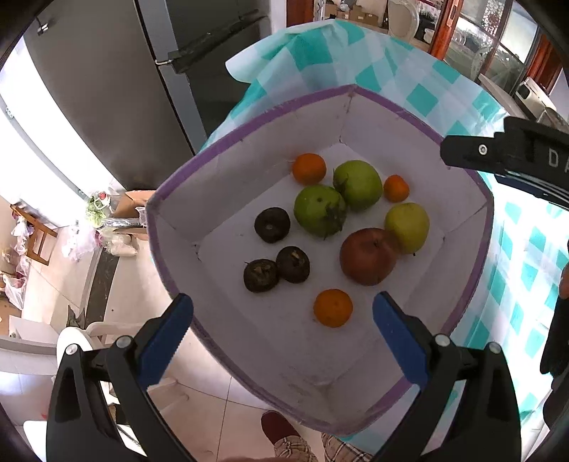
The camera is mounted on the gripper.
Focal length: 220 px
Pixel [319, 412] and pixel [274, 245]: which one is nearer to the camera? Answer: pixel [319, 412]
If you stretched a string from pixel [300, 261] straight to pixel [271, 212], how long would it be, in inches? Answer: 2.6 inches
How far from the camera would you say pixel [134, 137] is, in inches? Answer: 21.5 inches
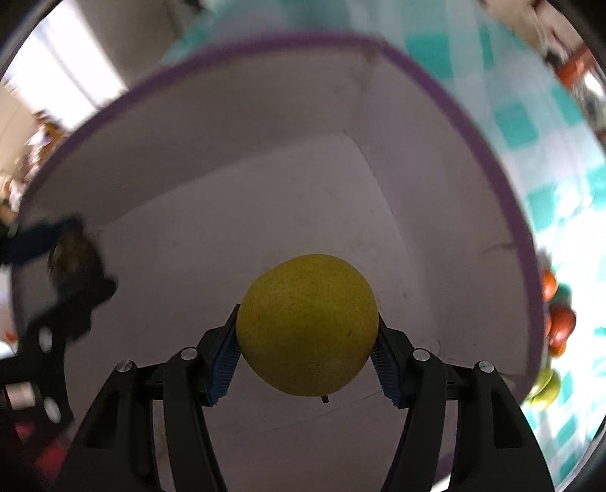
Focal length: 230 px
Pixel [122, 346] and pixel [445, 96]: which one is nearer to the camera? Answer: pixel [445, 96]
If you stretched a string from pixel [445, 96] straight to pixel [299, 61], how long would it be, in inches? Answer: 3.7 inches
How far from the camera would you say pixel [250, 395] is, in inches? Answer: 6.3 inches
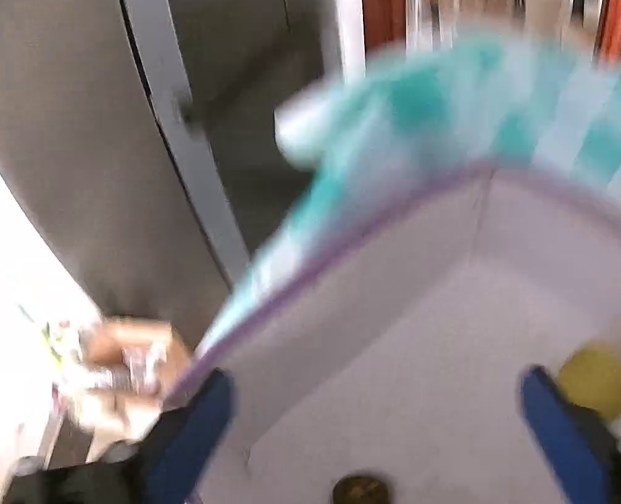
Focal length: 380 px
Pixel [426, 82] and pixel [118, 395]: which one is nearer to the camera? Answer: pixel [426, 82]
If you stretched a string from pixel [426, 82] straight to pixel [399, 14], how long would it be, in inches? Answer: 36.7 inches
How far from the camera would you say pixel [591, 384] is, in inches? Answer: 8.0 inches
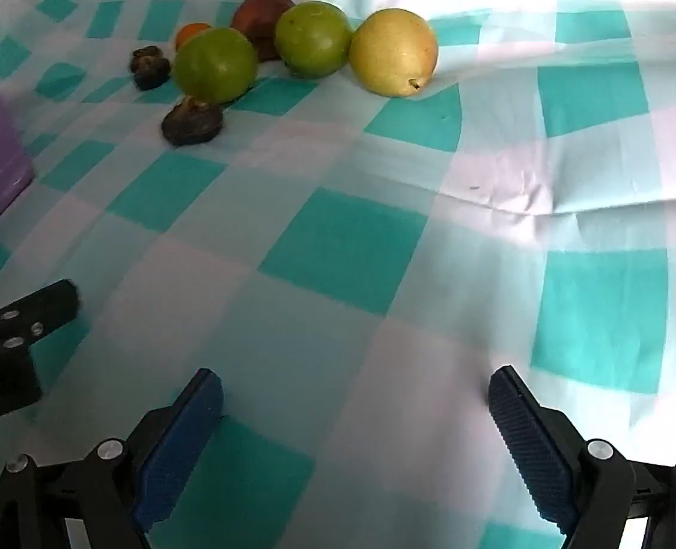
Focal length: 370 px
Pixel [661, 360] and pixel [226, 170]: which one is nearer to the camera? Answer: pixel [661, 360]
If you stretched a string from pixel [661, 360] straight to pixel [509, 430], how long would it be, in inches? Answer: 2.8 inches
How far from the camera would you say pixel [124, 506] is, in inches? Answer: 2.1 inches
